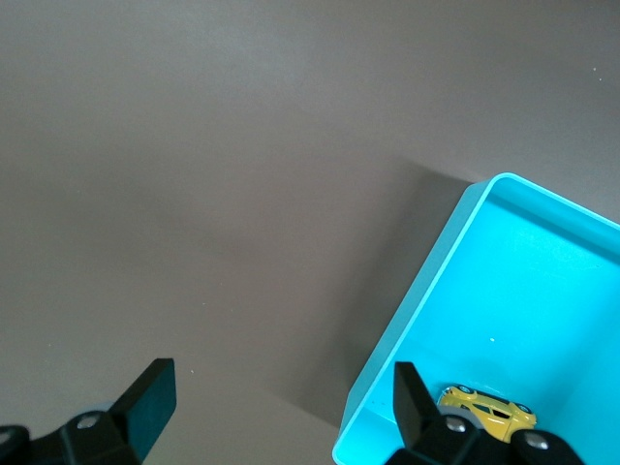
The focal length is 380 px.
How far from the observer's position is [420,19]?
1.263 ft

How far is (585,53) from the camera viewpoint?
1.205 feet

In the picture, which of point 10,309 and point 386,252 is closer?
point 386,252

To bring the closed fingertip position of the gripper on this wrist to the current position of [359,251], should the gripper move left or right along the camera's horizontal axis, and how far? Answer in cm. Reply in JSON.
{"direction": "right", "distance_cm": 6.5}

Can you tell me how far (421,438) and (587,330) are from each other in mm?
411

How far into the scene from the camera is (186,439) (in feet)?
1.663

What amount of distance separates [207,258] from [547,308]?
15.51 inches

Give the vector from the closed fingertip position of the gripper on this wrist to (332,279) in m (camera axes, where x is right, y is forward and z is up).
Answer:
(0.035, 0.277, 0.006)

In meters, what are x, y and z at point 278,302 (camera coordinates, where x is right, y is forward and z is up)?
(-0.041, 0.456, -0.083)

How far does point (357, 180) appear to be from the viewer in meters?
0.420

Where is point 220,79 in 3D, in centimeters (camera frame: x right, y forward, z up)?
(-10.5, 42.6, 17.6)

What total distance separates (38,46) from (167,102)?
180 millimetres

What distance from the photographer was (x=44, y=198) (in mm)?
484

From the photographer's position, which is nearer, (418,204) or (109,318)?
(418,204)

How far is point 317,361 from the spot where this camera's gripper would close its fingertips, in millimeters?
312

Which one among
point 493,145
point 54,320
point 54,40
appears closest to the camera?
point 493,145

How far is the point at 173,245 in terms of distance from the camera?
1.530ft

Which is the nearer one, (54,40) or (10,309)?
(54,40)

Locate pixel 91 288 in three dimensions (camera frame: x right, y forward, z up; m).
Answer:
(-0.293, 0.494, -0.072)

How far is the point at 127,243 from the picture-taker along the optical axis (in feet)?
1.561

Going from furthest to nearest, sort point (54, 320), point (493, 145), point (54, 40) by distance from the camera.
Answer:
point (54, 320), point (54, 40), point (493, 145)

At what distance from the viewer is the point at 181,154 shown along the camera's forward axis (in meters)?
0.447

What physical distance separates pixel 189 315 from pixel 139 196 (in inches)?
6.37

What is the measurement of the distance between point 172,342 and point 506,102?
0.484 m

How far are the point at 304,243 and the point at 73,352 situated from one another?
0.364m

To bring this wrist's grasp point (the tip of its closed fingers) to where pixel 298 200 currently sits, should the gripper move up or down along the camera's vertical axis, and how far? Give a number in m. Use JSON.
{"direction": "up", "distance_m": 0.099}

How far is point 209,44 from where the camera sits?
1.384 ft
